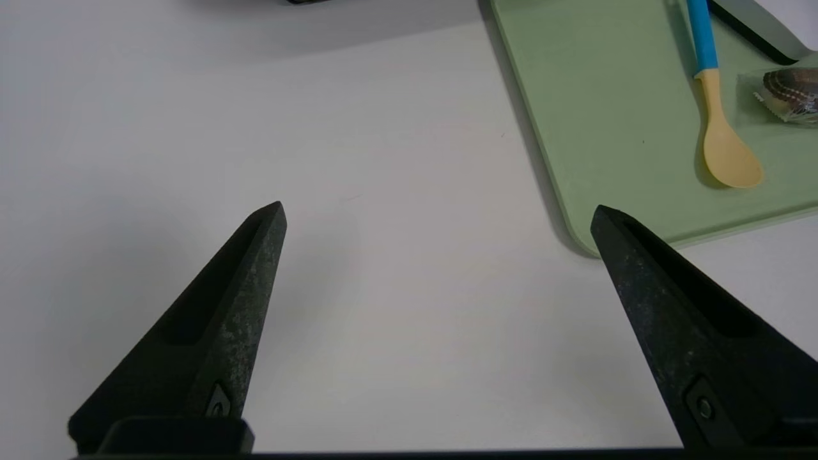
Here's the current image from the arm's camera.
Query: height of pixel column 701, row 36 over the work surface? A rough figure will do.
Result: approximately 17 millimetres
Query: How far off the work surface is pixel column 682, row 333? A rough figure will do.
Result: approximately 210 millimetres
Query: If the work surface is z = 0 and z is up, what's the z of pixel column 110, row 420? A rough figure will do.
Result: approximately 229 millimetres
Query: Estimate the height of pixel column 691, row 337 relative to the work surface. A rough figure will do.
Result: approximately 214 millimetres
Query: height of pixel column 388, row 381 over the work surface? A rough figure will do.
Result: approximately 0 millimetres
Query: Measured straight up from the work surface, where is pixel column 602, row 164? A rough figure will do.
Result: approximately 0 millimetres
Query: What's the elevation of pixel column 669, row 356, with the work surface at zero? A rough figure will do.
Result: approximately 204 millimetres
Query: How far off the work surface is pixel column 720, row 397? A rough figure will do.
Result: approximately 219 millimetres
